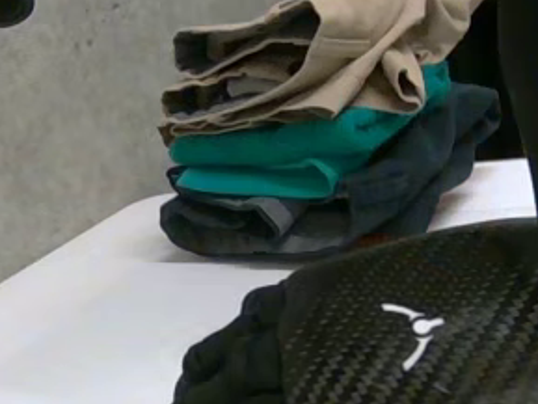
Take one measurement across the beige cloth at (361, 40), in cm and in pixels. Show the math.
Real size ≈ 23.6 cm
Edge pixels: (177, 64), (465, 28)
Apparent size = √((465 - 177)² + (64 - 28)²) = 290 px
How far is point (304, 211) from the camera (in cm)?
56.7
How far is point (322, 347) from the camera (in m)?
0.197
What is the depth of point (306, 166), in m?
0.543
